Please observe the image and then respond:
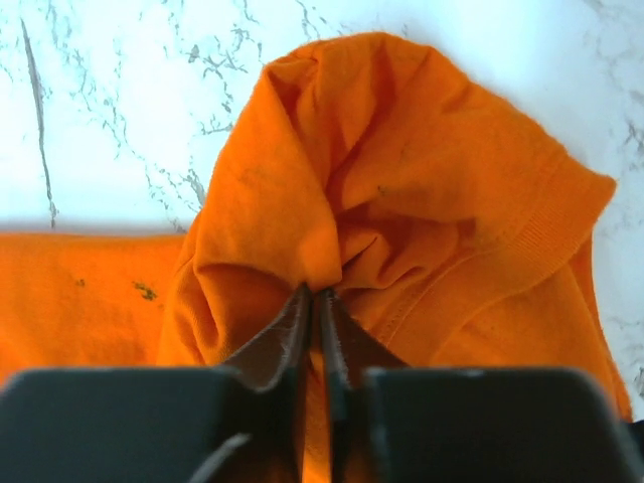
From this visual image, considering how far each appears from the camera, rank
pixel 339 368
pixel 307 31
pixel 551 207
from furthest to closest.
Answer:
pixel 307 31
pixel 551 207
pixel 339 368

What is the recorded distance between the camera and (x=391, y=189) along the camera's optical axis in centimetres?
13.0

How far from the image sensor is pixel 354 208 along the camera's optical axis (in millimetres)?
135

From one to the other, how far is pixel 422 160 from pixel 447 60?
0.113ft

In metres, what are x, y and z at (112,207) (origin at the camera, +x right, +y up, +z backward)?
(-0.091, 0.015, -0.172)

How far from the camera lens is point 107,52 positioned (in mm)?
163

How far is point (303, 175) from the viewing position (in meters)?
0.127

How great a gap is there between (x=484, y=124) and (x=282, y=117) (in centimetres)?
6.4

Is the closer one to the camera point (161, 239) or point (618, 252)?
point (618, 252)

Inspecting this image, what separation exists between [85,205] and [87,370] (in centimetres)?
16.6

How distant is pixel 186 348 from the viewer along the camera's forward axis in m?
0.134

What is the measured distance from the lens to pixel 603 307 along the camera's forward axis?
135 mm

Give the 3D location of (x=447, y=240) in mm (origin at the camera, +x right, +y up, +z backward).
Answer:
(44, 1, -135)

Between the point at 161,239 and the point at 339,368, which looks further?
the point at 161,239

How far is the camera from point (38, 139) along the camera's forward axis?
0.176 m

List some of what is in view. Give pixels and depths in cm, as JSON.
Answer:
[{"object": "cloth", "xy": [403, 171], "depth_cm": 12.9}]

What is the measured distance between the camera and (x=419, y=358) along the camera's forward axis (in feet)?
0.468

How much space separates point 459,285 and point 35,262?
17.1cm
